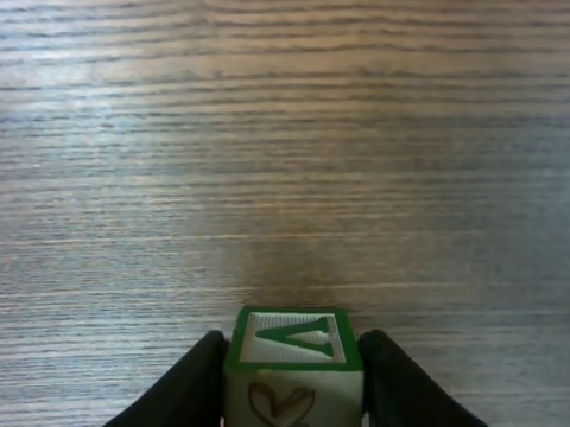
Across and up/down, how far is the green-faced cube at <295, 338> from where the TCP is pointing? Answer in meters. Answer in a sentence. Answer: For a straight-on approach to the green-faced cube at <295, 338>, shift the end effector 0.000m left and 0.006m up.
